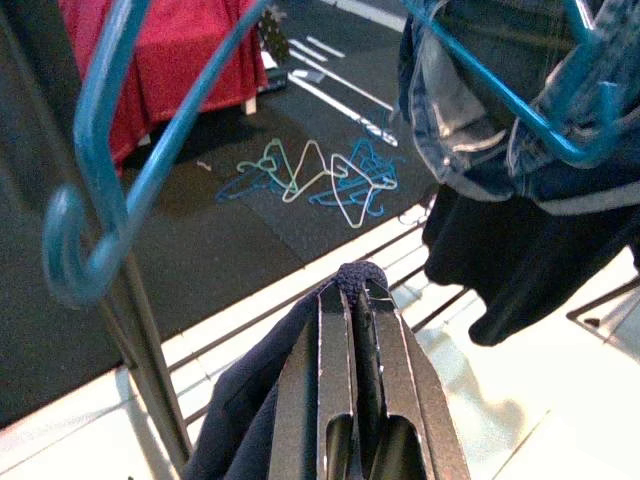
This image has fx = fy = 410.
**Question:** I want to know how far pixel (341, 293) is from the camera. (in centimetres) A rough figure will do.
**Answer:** About 10 centimeters.

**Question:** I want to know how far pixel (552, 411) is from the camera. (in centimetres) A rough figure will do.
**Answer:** About 92 centimeters.

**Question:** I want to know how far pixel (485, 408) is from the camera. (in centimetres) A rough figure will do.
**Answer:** About 90 centimeters.

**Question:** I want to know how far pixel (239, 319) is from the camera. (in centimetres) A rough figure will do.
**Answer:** About 99 centimeters.

